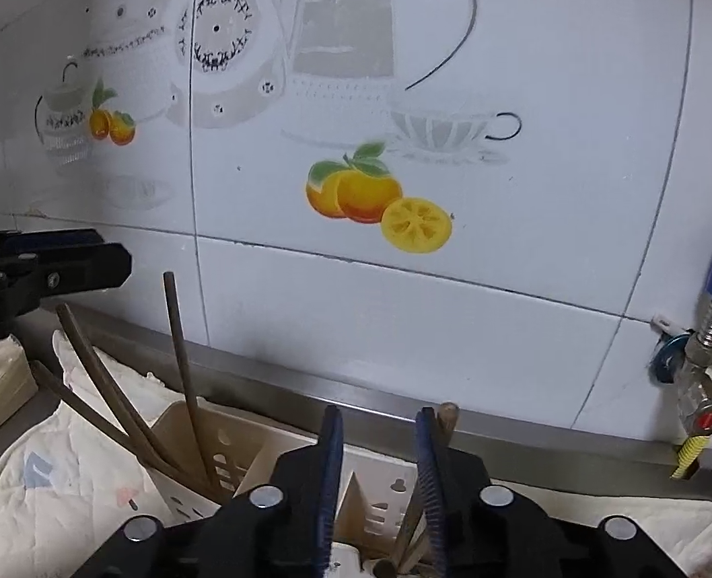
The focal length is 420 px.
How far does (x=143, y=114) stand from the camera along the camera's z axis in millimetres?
285

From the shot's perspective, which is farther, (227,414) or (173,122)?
(173,122)

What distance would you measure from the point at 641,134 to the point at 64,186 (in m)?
0.497

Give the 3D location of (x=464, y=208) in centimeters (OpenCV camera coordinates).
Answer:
(6.8, -5.1, 25.1)

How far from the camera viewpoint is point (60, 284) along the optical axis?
127 millimetres

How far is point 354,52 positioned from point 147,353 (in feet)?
1.041

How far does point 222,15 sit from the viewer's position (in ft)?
0.768

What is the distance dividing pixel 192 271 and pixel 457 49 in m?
0.268

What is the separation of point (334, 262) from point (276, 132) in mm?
101

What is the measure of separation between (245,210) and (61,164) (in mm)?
237

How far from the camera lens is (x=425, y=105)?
230 mm

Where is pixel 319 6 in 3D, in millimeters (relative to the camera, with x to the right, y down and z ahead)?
(-25, -179, 217)

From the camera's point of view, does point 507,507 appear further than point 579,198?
No

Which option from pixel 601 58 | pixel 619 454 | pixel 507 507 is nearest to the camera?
pixel 507 507

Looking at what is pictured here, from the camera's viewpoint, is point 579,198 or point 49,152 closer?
point 579,198

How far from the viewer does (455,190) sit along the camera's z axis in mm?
248

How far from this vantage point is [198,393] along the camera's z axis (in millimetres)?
357

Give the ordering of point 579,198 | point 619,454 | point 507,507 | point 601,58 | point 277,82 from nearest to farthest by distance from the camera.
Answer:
point 507,507, point 601,58, point 579,198, point 277,82, point 619,454

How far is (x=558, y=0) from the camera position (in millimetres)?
175

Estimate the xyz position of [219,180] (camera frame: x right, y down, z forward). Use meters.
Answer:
(-0.103, -0.082, 0.293)

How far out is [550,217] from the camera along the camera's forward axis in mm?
236

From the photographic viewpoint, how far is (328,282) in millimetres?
305

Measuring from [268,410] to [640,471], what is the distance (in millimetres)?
330
